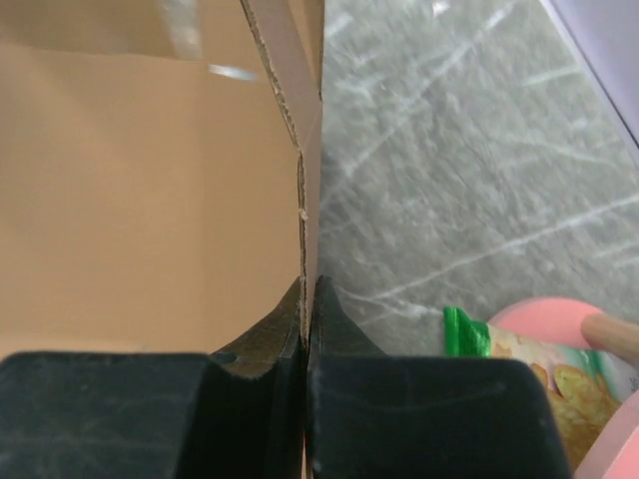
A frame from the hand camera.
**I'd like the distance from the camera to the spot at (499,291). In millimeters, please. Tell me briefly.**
Depth: 394 millimetres.

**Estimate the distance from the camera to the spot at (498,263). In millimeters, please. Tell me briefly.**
I'd say 392 millimetres.

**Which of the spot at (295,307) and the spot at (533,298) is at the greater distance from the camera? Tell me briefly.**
The spot at (533,298), it's more distant.

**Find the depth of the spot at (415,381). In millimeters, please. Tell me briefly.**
Around 32 millimetres.

